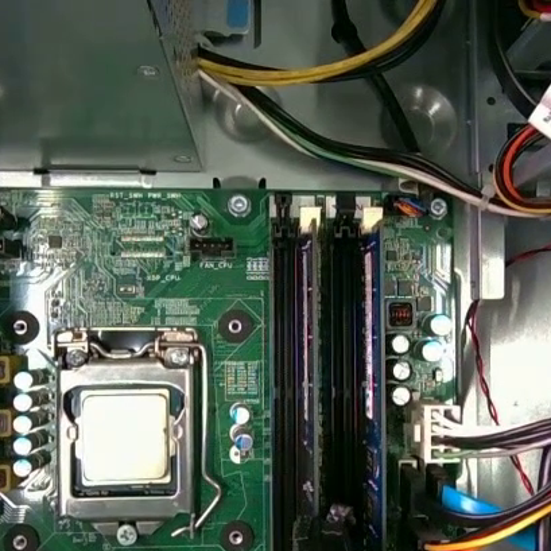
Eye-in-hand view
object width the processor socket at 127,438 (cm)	3.1
